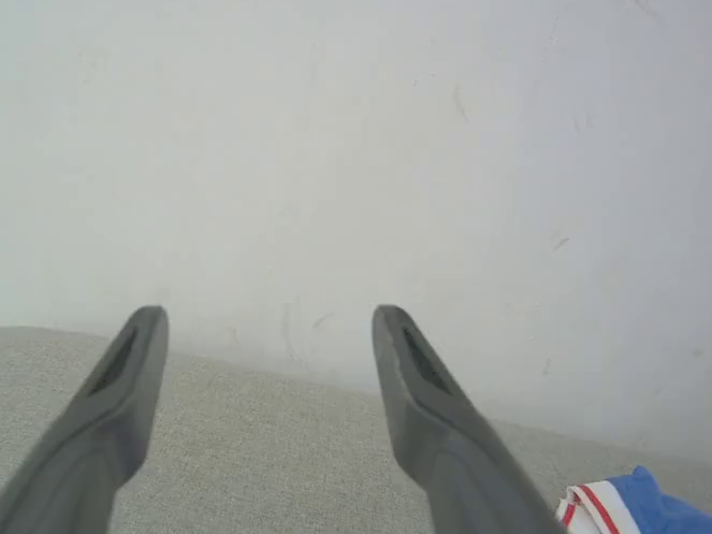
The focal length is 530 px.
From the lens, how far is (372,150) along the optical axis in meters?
0.480

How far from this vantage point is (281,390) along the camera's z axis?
42.5 cm

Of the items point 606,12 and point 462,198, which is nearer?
point 606,12

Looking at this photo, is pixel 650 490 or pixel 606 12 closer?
pixel 650 490

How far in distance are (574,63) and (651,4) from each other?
6.4cm

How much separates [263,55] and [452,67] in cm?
16.0

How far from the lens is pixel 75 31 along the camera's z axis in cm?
45.5

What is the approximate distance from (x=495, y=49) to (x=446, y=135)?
76 millimetres

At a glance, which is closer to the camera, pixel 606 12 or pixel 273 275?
pixel 606 12

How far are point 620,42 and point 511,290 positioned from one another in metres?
0.223

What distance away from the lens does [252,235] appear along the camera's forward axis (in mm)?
523

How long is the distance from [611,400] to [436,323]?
19.5cm

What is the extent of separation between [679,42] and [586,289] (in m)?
0.214

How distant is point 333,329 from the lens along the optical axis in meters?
0.558

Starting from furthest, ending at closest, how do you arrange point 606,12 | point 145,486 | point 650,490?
point 606,12 → point 650,490 → point 145,486

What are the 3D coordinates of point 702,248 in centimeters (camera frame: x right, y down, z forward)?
(30.1, -1.6, 48.9)

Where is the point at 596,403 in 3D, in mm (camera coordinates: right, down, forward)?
(244, 140, 561)

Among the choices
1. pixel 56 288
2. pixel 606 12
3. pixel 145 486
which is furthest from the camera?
pixel 56 288

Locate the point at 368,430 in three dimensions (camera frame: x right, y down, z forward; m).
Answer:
(0.009, 0.122, 0.393)

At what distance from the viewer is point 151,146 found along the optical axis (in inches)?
19.43

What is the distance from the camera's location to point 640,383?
0.547 meters

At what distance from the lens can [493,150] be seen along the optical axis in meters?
0.471

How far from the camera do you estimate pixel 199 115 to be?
478 mm
